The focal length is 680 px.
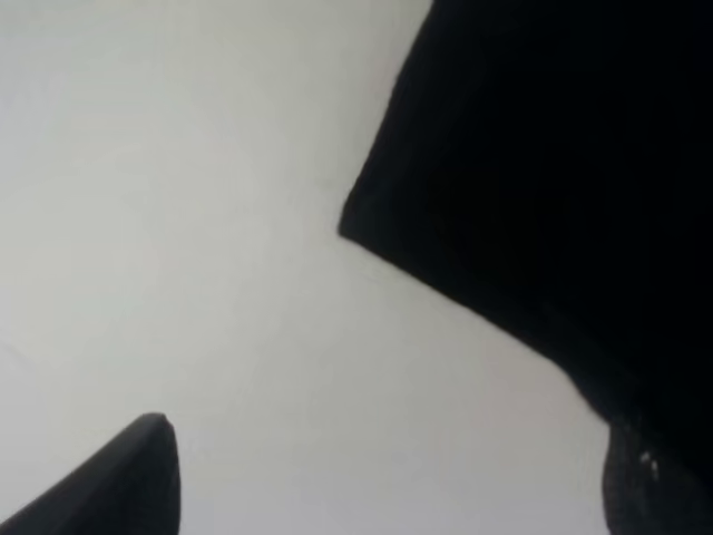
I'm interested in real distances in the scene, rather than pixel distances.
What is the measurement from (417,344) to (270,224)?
0.053m

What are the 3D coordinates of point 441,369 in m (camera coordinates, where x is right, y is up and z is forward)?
(0.024, -0.030, 0.191)

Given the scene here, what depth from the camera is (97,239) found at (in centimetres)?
19.3

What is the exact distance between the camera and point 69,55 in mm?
170

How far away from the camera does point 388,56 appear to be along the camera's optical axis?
157 mm

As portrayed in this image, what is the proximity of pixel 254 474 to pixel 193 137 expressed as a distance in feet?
0.376

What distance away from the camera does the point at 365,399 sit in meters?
0.201

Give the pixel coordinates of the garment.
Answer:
(557,168)

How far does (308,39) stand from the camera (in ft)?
0.514

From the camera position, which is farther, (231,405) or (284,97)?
(231,405)

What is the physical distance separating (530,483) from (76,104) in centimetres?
16.4

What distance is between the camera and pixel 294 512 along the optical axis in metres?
0.228

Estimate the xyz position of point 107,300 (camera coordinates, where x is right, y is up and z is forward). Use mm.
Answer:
(-74, -11, 203)

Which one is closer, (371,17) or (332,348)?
(371,17)

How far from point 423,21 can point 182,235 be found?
8.5 cm

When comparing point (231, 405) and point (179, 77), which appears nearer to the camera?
point (179, 77)

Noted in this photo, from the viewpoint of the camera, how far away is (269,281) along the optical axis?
0.188 m

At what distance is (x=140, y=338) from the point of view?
20.8 centimetres
